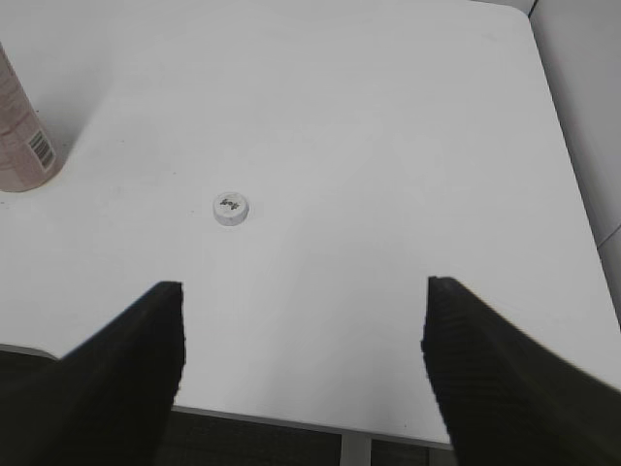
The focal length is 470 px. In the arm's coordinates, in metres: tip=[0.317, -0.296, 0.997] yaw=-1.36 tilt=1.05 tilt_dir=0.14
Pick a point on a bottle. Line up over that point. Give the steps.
Bottle: at (29, 157)
Going straight down, the gripper lands at: (261, 460)
Error right in the picture ≈ -0.201 m
Error up in the picture ≈ 0.226 m
Picture right, in the arm's axes = (cos(yaw), sin(yaw)) = (cos(-1.36), sin(-1.36)) = (0.209, -0.978)
Picture up, in the arm's axes = (-sin(yaw), cos(yaw)) = (0.978, 0.209)
Move = error right × picture right + error up × picture up = -0.201 × (0.209, -0.978) + 0.226 × (0.978, 0.209) = (0.179, 0.244) m
Target = tip + move = (0.317, -0.296) + (0.179, 0.244) = (0.496, -0.052) m
Length of the move = √(0.179² + 0.244²) = 0.303 m
Lined up to begin with (within 0.02 m)? 0.303 ≥ 0.02, so no
